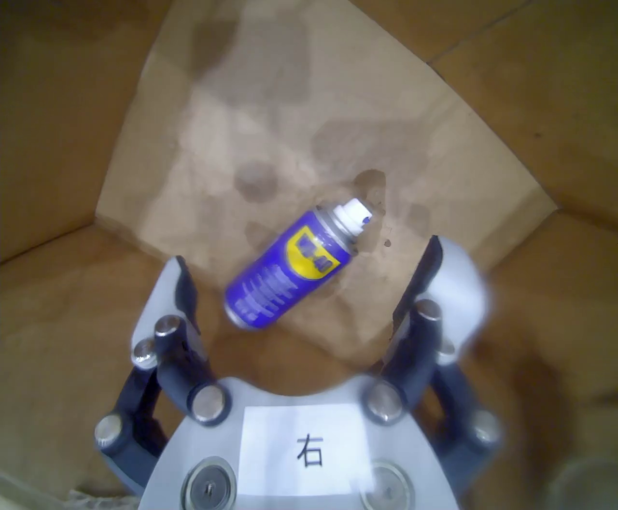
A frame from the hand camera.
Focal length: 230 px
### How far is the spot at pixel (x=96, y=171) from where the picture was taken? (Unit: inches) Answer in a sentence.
The z-distance from the camera to the spot at pixel (x=96, y=171) is 6.0 inches.

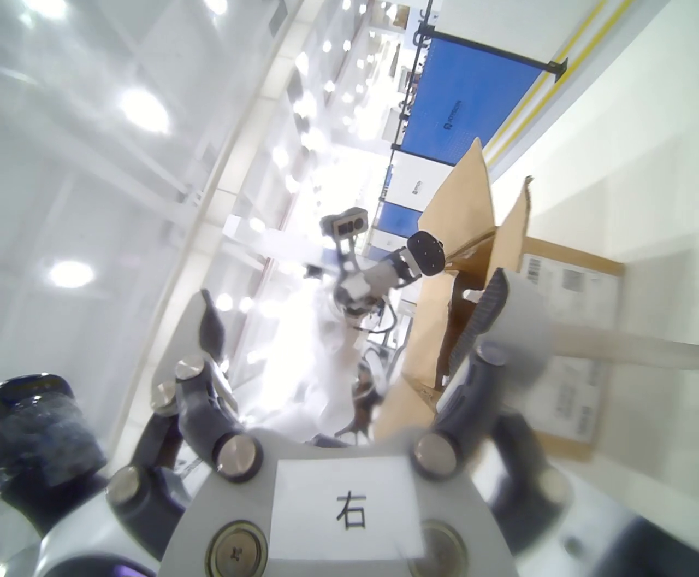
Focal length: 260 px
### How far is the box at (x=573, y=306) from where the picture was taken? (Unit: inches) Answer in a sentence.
The z-distance from the camera to the box at (x=573, y=306) is 10.6 inches.

